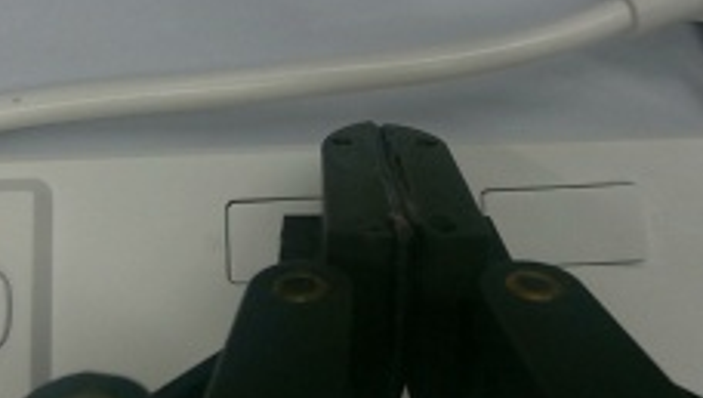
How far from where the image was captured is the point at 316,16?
5.61 inches

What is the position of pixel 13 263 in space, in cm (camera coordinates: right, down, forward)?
(-5.4, 1.0, 10.5)

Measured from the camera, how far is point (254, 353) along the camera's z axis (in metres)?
0.06

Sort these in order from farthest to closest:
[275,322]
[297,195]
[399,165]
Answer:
1. [297,195]
2. [399,165]
3. [275,322]

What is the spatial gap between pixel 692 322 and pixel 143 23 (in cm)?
12.0

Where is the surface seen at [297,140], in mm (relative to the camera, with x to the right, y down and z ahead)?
(-11, -12, 140)

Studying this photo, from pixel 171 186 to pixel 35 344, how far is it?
32 millimetres

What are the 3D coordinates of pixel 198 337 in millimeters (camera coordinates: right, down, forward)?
(-25, 22, 109)

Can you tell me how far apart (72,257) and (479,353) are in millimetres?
68

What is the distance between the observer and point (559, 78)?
14.9 centimetres

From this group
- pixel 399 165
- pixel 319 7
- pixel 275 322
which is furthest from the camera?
pixel 319 7

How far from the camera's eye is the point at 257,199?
112mm

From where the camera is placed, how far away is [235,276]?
4.37 inches

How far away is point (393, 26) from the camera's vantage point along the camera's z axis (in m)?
0.14

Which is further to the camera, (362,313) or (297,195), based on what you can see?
(297,195)

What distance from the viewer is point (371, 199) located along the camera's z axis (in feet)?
0.27

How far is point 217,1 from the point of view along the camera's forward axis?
0.14 meters

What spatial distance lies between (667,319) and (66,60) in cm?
12.5

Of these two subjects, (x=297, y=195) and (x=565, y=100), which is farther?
(x=565, y=100)

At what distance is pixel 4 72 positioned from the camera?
132 mm

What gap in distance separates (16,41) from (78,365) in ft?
0.23

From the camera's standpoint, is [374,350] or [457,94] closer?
[374,350]

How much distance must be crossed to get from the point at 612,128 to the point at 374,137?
0.240 feet
